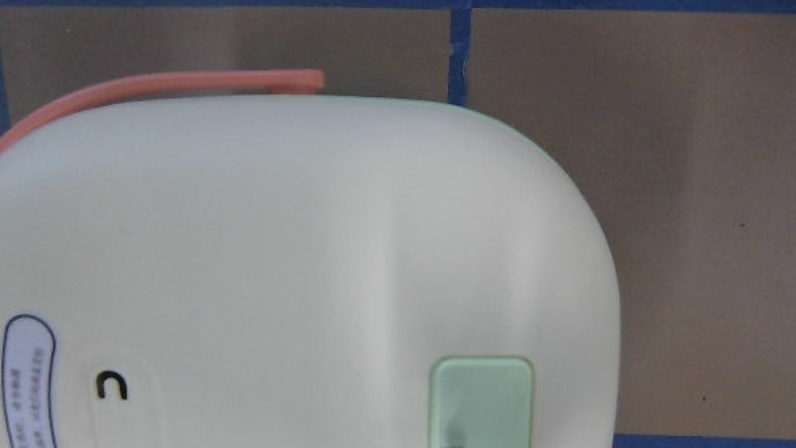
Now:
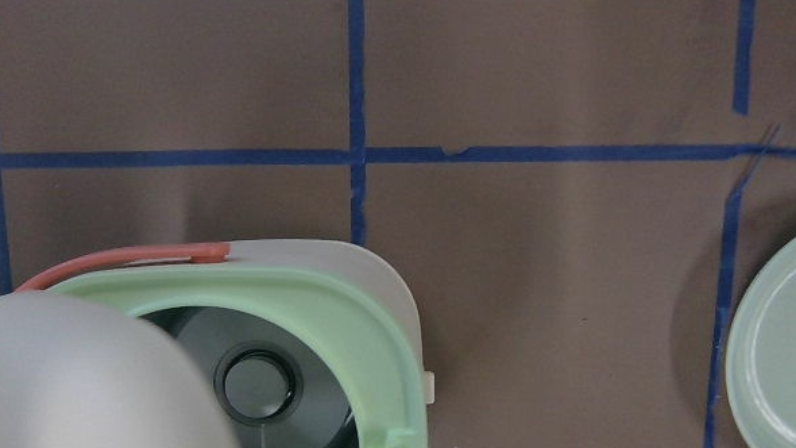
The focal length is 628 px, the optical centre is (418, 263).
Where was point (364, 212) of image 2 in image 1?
[466, 76]
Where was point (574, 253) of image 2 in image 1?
[738, 138]
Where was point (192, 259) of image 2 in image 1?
[270, 89]
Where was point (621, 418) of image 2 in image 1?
[773, 354]
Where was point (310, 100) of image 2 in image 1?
out of view
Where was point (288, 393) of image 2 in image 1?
moved
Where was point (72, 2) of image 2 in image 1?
out of view
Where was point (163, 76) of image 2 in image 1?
out of view
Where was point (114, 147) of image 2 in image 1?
out of view
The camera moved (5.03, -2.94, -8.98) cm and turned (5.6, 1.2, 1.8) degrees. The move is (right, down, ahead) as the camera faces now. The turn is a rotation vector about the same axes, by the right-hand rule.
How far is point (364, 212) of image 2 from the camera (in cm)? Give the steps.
Match in image 1: (466, 76)
Lens distortion: small
Without the rotation = (466, 76) rotated by (-5.6, -1.2, -1.8) degrees = (447, 140)
Parallax in x = 447 - 364 = 83 px
Pixels from centre = 447 - 418 = 29 px
Depth = (focal length * move right - pixels from centre * move ahead) / parallax = (628 * 5.03 - 29 * (-8.98)) / 83 = (3158.84 - (-260.42)) / 83 = 3419.26 / 83 = 41.2 cm
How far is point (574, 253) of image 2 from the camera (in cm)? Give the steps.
Match in image 1: (738, 138)
Lens distortion: small
Without the rotation = (738, 138) rotated by (-5.6, -1.2, -1.8) degrees = (714, 192)
Parallax in x = 714 - 574 = 140 px
Pixels from centre = 714 - 418 = 296 px
Depth = (focal length * move right - pixels from centre * move ahead) / parallax = (628 * 5.03 - 296 * (-8.98)) / 140 = (3158.84 - (-2658.08)) / 140 = 5816.92 / 140 = 41.5 cm
